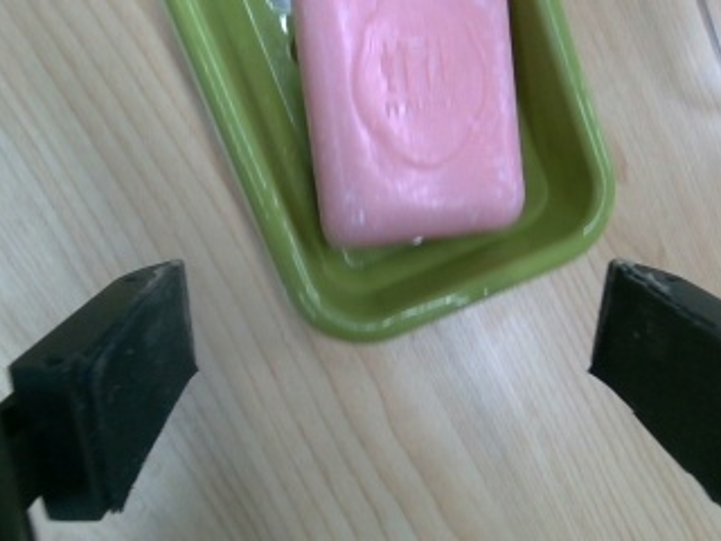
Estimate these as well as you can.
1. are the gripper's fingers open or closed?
the fingers are open, with a wide gap between them.
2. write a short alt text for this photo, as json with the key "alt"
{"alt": "a pink bar of soap in a green dish on a light wooden surface, with two dark gripper fingers at the sides"}
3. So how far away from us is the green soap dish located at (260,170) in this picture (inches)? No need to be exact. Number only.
5
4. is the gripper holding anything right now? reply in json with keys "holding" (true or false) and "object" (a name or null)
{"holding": false, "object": null}
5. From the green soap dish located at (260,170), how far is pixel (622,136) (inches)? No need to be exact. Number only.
5
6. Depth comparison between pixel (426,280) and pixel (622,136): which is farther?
pixel (622,136)
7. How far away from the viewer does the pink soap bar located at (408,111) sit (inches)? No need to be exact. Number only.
4
